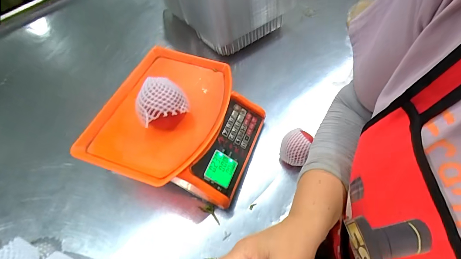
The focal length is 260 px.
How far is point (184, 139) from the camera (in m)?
0.470
